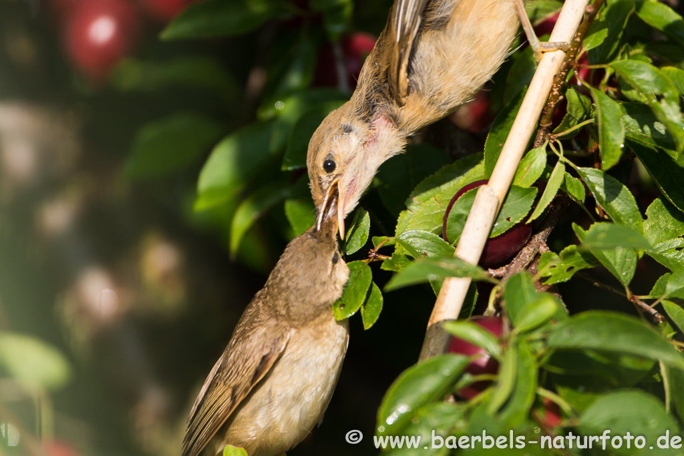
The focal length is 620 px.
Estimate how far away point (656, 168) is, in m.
0.205
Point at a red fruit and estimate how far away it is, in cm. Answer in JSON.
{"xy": [495, 244], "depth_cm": 19.9}
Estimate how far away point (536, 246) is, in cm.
20.9
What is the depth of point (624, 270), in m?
0.183
